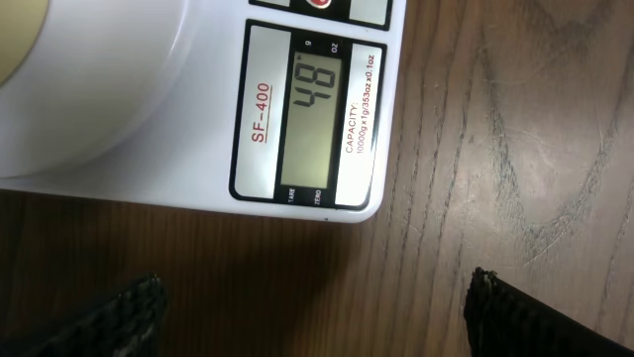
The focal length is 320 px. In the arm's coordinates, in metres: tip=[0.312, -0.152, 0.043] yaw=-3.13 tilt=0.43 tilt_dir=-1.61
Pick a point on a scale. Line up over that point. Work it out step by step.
Scale: pixel (199, 104)
Spot straight below the gripper: (314, 249)
Error right in the image ≈ -0.044 m
Error up in the image ≈ 0.061 m
Image right, in the arm's axes = (cos(yaw), sin(yaw)) = (cos(-3.13), sin(-3.13)) = (-1.000, -0.012)
Image up, in the arm's axes = (-sin(yaw), cos(yaw)) = (0.012, -1.000)
Move = error right * image right + error up * image up = -0.044 * (-1.000, -0.012) + 0.061 * (0.012, -1.000) = (0.045, -0.060) m
Goal = tip + move = (0.312, -0.152) + (0.045, -0.060) = (0.357, -0.212) m
Length of the move = sqrt(0.045^2 + (-0.060)^2) = 0.075 m
Lined up to begin with (within 0.02 m)? 0.075 >= 0.02, so no
